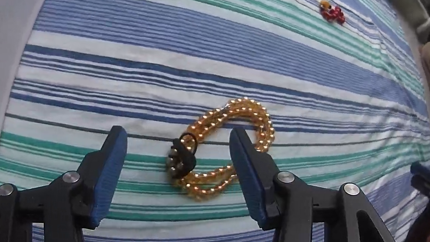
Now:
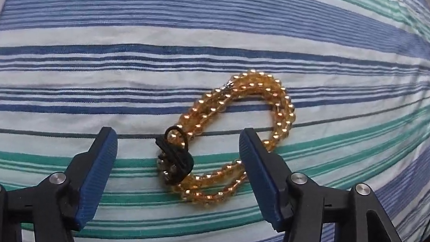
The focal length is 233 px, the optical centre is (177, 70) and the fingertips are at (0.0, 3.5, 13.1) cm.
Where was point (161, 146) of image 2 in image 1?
[176, 147]
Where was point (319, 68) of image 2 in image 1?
[298, 102]
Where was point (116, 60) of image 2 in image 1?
[142, 75]
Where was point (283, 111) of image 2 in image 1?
[265, 132]
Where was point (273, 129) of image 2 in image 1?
[256, 145]
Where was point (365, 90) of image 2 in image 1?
[335, 124]
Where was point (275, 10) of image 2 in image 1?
[269, 50]
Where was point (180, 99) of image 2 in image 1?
[188, 113]
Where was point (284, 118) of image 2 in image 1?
[266, 138]
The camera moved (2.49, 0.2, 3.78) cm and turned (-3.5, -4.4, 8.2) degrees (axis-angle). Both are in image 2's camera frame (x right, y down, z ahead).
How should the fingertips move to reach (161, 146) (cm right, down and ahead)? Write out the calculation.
In image 1: (176, 147)
Lens distortion: small
Corrected for the turn = (176, 147) rotated by (3.5, 4.4, -8.2) degrees = (204, 130)
Disparity in x = 204 − 161 = 43 px
Pixels from centre = 204 − 177 = 27 px
Depth = (focal length × move right − pixels from centre × move ahead) / disparity = (233 × 2.49 − 27 × 3.78) / 43 = (580.17 − 102.06) / 43 = 478.11 / 43 = 11.1 cm
Right of the camera ≈ -0.8 cm
Down from the camera ≈ 3.8 cm
Offset = (right, down, depth) − fingertips = (-0.8, 3.8, 11.1) − (0.0, 3.5, 13.1) = (-0.8, 0.3, -2.0) cm
Between the fingers? yes
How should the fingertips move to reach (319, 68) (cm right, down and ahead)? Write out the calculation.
In image 1: (298, 102)
Lens distortion: too large to triangulate
Depth ≈ 17.6 cm
Right of the camera ≈ 12.4 cm
Down from the camera ≈ -0.2 cm
Offset = (right, down, depth) − fingertips = (12.4, -0.2, 17.6) − (0.0, 3.5, 13.1) = (12.4, -3.7, 4.5) cm
Between the fingers? no
